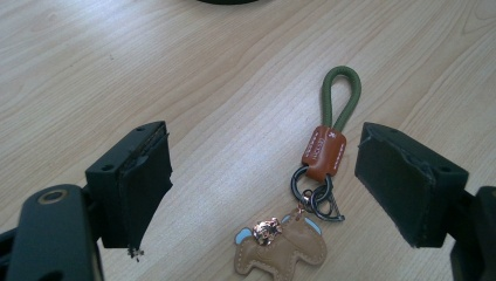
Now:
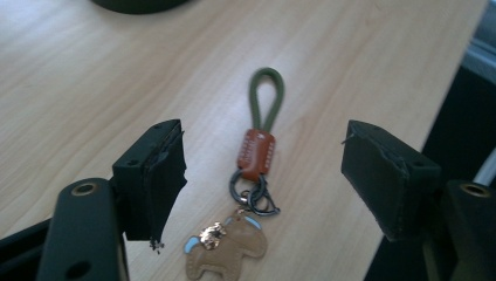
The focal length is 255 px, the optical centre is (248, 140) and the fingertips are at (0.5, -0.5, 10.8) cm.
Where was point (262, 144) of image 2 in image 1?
[333, 144]
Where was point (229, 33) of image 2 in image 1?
[306, 29]
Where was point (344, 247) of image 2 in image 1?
[417, 277]
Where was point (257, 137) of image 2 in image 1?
[328, 135]
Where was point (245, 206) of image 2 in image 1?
[306, 206]
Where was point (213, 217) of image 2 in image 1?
[269, 211]
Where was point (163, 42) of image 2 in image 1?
[239, 32]
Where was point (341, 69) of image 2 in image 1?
[427, 78]
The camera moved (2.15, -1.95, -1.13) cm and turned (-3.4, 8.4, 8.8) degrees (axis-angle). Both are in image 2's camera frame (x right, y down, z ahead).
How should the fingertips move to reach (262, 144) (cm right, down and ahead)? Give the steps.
Same point in image 1: (333, 144)
Lens distortion: small
Corrected for the turn = (333, 144) rotated by (3.4, -8.4, -8.8) degrees = (292, 119)
Disparity in x = 292 - 262 = 30 px
Pixels from centre = 292 - 248 = 44 px
Depth = (focal length * move right - pixels from centre * move ahead) / disparity = (255 * 2.15 - 44 * (-1.13)) / 30 = (548.25 - (-49.72)) / 30 = 597.97 / 30 = 19.9 cm
Right of the camera = (x - centre x) * depth / focal length = (262 - 248) * 19.9 / 255 = 1.1 cm
Down from the camera = (y - centre y) * depth / focal length = (144 - 140) * 19.9 / 255 = 0.3 cm
Offset = (right, down, depth) - fingertips = (1.1, 0.3, 19.9) - (0.5, -0.5, 10.8) = (0.6, 0.8, 9.1) cm
Would the fingertips close on that exact spot? no
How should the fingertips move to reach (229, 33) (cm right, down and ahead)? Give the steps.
Same point in image 1: (306, 29)
Lens distortion: small
Corrected for the turn = (306, 29) rotated by (3.4, -8.4, -8.8) degrees = (250, 8)
Disparity in y = 8 - 33 = -25 px
Pixels from centre = 8 - 140 = -132 px
Depth = (focal length * move down - pixels from centre * move ahead) / disparity = (255 * (-1.95) - (-132) * (-1.13)) / (-25) = (-497.25 - 149.16) / (-25) = -646.41 / (-25) = 25.9 cm
Right of the camera = (x - centre x) * depth / focal length = (229 - 248) * 25.9 / 255 = -1.9 cm
Down from the camera = (y - centre y) * depth / focal length = (33 - 140) * 25.9 / 255 = -10.9 cm
Offset = (right, down, depth) - fingertips = (-1.9, -10.9, 25.9) - (0.5, -0.5, 10.8) = (-2.4, -10.4, 15.1) cm
Would the fingertips close on that exact spot? no
